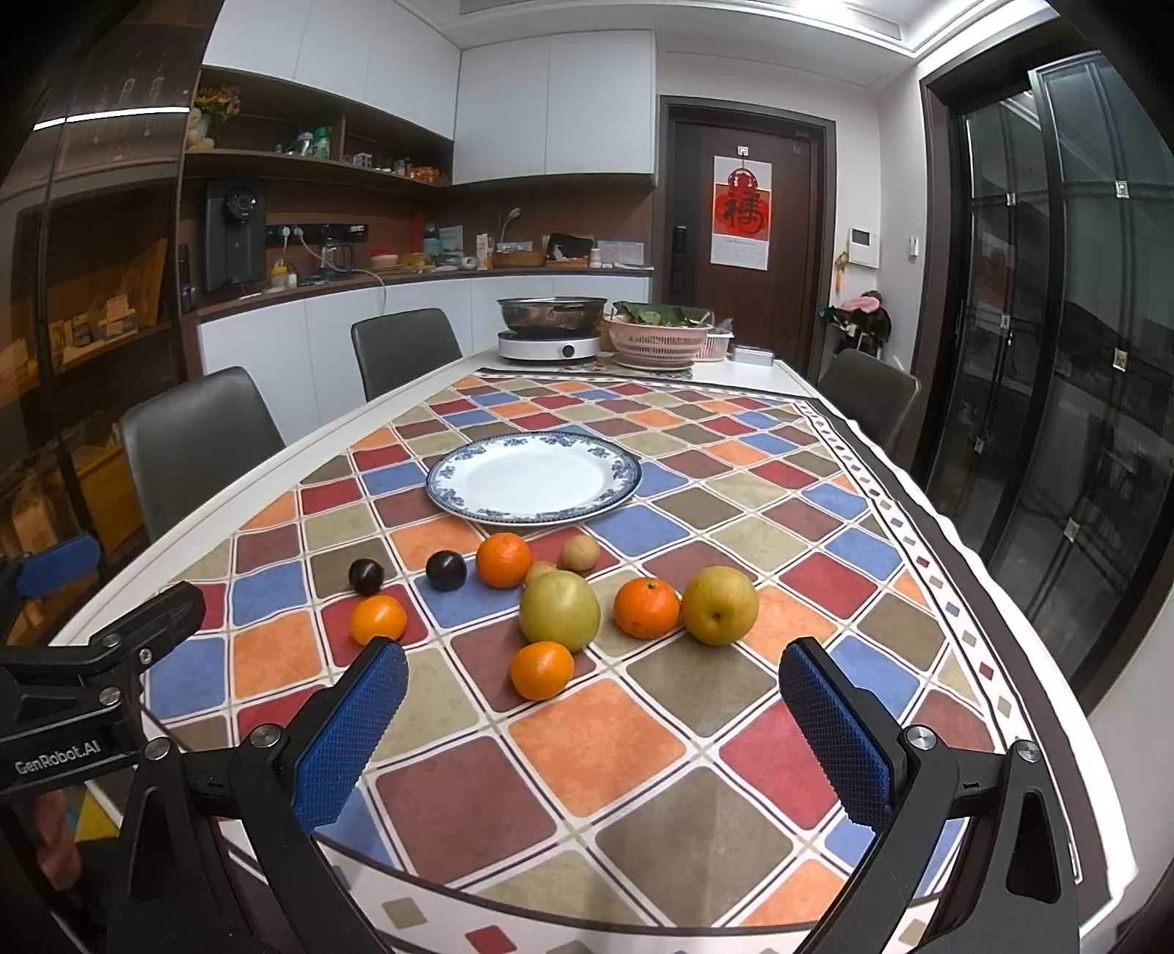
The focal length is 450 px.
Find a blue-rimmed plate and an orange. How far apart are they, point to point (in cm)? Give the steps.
Blue-rimmed plate: at (540, 478), depth ~ 46.2 cm
Orange: at (646, 607), depth ~ 25.9 cm
Difference across the image ~ 12.2 cm
Depth difference = 46.2 - 25.9 = 20.3 cm
Total distance = sqrt(difference across the image**2 + depth difference**2) = sqrt(12.2**2 + 20.3**2) = 23.7 cm
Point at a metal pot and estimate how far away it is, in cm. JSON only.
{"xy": [527, 316], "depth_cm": 95.0}
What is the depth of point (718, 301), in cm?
228.8
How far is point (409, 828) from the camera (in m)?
0.153
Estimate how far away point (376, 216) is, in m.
1.670
